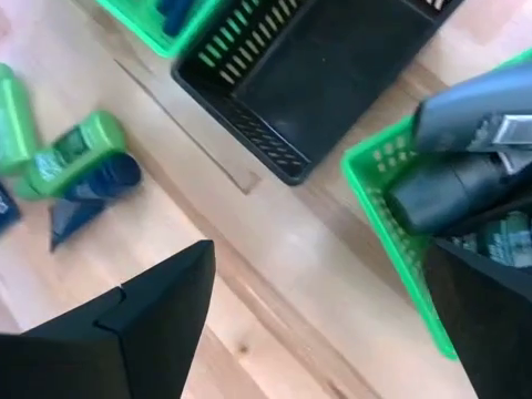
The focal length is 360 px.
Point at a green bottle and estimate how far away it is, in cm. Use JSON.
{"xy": [93, 140], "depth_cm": 27.0}
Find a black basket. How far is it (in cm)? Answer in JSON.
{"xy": [290, 62], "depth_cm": 25.6}
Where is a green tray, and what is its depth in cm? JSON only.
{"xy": [379, 156], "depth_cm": 19.7}
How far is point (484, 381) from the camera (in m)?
0.080
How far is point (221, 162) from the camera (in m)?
0.268
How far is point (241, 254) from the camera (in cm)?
25.9
